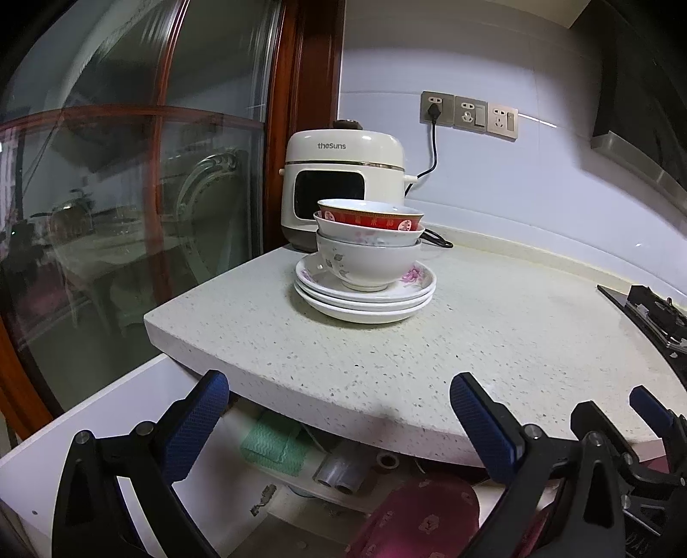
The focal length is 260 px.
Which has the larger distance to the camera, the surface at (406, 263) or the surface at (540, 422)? the surface at (406, 263)
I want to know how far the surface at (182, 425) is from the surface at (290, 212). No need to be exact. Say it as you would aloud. four hundred millimetres
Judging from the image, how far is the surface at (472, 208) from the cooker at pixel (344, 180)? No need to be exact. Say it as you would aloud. three hundred ninety-six millimetres
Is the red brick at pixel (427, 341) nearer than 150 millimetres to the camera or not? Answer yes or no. not in frame
